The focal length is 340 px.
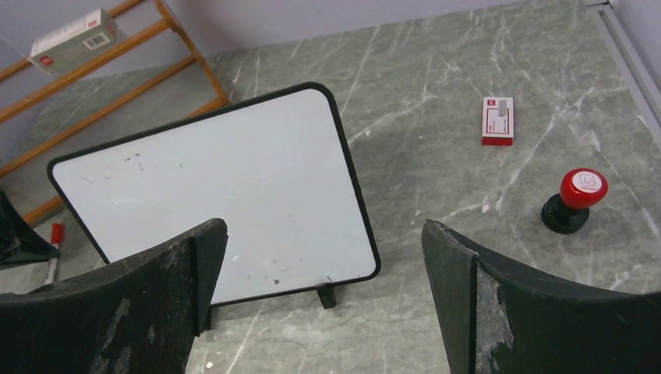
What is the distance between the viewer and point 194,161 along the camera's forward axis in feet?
1.04

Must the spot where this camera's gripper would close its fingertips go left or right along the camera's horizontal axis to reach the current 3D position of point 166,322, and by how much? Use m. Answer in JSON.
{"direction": "left", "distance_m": 0.043}

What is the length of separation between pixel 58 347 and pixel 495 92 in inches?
20.88

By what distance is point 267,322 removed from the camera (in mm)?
392

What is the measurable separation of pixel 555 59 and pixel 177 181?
0.53m

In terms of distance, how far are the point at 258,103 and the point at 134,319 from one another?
0.769 ft

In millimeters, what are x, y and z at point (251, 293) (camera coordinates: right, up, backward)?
(-96, -122, -381)

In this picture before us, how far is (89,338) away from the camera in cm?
6.7

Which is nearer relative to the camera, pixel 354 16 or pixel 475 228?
pixel 475 228

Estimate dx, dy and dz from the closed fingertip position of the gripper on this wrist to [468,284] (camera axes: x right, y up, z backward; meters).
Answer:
(0.043, -0.009, 0.054)

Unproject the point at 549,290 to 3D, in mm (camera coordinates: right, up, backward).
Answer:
(40, -20, -63)

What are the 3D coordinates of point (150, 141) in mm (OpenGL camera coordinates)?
(-173, 41, -313)

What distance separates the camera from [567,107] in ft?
1.45

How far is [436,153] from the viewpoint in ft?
1.49

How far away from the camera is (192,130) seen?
30.6 cm

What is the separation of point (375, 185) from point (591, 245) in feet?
0.81

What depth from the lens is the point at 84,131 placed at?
2.224ft

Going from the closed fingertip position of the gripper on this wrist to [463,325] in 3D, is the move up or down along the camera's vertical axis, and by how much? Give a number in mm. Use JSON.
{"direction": "down", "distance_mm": 23}

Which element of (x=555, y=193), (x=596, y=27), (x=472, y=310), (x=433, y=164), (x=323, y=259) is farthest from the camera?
(x=596, y=27)

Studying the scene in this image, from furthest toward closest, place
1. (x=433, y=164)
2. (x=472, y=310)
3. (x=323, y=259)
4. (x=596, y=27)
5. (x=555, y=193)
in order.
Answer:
(x=596, y=27), (x=433, y=164), (x=555, y=193), (x=323, y=259), (x=472, y=310)

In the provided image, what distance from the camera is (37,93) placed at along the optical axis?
0.48 m

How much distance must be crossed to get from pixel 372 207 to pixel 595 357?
1.251ft

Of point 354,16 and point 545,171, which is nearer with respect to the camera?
point 545,171

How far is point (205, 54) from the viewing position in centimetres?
71.2

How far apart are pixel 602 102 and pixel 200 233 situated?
515 millimetres

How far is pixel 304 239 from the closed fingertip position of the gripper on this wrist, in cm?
20.2

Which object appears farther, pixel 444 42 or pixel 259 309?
pixel 444 42
